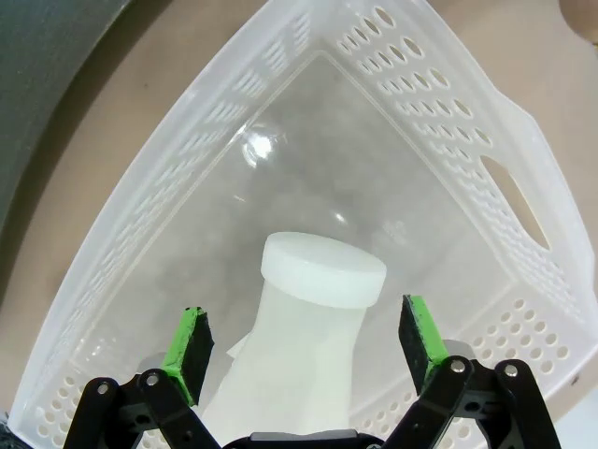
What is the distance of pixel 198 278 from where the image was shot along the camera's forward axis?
174 mm

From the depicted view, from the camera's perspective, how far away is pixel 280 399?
12.2cm

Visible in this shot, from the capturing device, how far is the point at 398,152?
0.153m

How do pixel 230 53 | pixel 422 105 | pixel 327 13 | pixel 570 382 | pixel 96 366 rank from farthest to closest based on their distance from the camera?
pixel 570 382
pixel 96 366
pixel 422 105
pixel 327 13
pixel 230 53

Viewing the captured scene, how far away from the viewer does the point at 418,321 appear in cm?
11.8

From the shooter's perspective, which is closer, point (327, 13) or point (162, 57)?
point (327, 13)

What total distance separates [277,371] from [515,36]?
0.201 meters

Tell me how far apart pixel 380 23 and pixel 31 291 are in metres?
0.246

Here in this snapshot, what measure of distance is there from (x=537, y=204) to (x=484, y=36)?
0.097 meters

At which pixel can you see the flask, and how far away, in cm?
[313, 327], 12.2 cm

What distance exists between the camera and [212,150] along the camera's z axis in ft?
0.476

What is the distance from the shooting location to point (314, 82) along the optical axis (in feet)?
0.453

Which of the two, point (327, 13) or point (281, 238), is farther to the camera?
point (281, 238)

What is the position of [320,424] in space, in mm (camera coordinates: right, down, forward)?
(8, 77, 122)

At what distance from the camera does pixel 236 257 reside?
0.171 m

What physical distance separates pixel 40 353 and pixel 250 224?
11.8cm

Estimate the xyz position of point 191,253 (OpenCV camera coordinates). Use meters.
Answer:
(-0.056, 0.010, 0.168)

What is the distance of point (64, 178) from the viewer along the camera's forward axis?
5.84 inches
